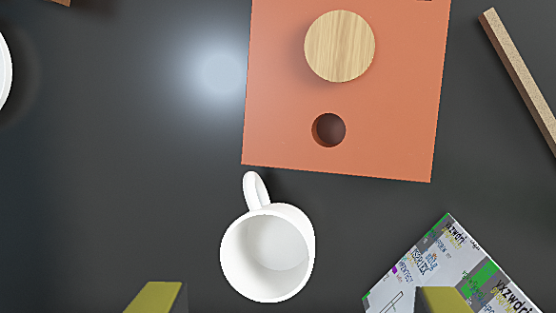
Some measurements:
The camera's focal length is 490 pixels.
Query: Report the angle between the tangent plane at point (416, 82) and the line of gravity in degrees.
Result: 90
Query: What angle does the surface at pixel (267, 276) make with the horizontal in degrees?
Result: 83
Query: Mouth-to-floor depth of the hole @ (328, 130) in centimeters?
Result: 4.0
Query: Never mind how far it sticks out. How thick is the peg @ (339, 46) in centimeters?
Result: 5.4
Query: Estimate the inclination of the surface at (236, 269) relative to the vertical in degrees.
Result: 3
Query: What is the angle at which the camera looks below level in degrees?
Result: 79
